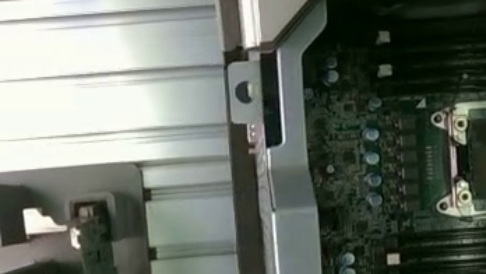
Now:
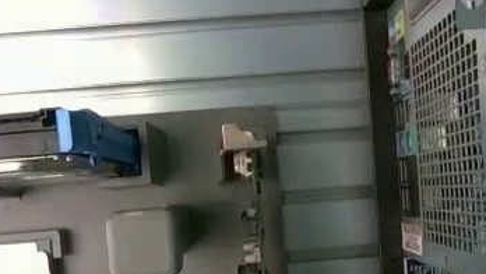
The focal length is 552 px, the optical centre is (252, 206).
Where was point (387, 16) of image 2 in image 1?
hidden
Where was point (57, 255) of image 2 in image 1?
out of view
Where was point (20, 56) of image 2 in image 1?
out of view
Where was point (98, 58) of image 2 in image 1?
out of view
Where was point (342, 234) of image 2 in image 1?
out of view
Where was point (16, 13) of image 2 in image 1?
out of view
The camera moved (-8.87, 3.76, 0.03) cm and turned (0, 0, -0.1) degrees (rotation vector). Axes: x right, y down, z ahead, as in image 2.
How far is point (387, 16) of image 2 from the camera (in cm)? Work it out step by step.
Match in image 1: hidden, so can't triangulate
Depth ≈ 34.9 cm
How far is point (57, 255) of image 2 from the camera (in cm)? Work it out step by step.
Match in image 1: out of view, so can't triangulate
Depth ≈ 35.2 cm
